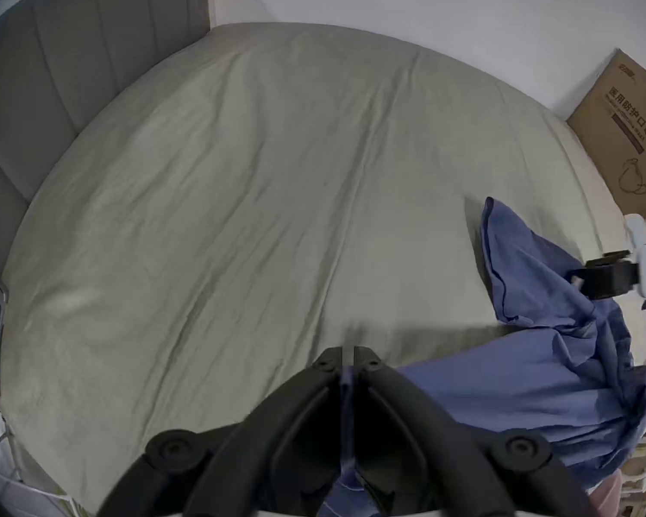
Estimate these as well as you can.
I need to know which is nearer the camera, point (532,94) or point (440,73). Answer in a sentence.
Point (440,73) is closer.

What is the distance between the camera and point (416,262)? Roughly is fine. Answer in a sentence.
I'd estimate 21 cm.

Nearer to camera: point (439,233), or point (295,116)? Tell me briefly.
Point (439,233), by the look of it.

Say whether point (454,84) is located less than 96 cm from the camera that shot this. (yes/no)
Yes.

